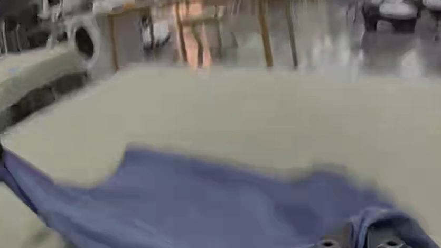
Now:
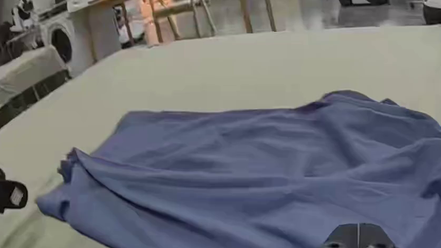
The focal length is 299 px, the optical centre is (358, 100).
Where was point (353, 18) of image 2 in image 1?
[376, 45]
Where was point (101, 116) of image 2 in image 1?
[106, 145]
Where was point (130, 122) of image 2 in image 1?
[130, 163]
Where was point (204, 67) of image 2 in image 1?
[210, 106]
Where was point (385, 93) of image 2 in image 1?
[376, 169]
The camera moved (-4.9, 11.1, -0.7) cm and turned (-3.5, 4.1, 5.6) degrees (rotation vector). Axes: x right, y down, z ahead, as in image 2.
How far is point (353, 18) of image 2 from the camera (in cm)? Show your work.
Match in image 1: (376, 45)
Lens distortion: small
Without the rotation = (376, 45) rotated by (3.5, -4.1, -5.6) degrees = (348, 26)
Parallax in y = 26 - 18 = 8 px, too small to triangulate
Depth by eye ≈ 328.1 cm
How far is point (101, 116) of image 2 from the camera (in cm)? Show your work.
Match in image 1: (106, 145)
Lens distortion: too large to triangulate
Depth by eye ≈ 56.7 cm
